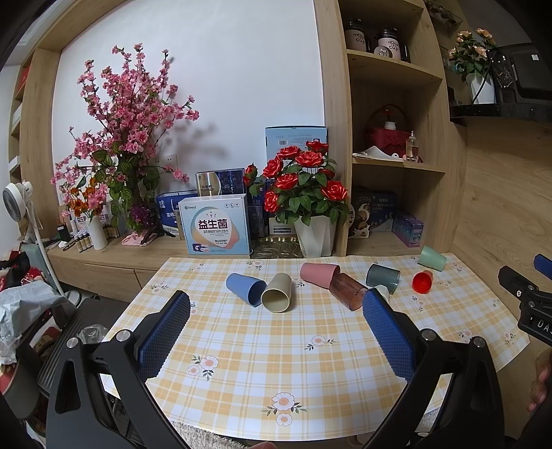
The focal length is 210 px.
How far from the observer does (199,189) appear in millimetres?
897

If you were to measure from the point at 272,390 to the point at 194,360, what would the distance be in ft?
0.59

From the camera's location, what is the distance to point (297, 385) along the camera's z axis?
32.0 cm

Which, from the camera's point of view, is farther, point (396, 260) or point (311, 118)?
point (311, 118)

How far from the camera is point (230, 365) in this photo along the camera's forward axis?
1.209 ft

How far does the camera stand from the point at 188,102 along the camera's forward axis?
2.551 ft

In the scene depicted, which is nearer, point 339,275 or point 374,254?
point 339,275

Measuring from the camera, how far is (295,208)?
0.62m

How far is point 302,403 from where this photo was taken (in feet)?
0.93

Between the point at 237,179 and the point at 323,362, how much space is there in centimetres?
74.6

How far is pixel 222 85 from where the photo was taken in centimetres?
87.3

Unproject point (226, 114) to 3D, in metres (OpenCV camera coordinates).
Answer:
(-0.238, -0.575, 0.933)

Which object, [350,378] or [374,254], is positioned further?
[374,254]

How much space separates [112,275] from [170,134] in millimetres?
806

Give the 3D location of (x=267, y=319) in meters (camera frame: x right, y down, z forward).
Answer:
(-0.017, 0.226, 0.498)

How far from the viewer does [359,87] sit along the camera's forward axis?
31.50 inches

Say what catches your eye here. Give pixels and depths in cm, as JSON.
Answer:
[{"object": "blue cup", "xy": [246, 288], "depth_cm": 52.5}]

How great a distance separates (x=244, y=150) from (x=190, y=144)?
299 millimetres
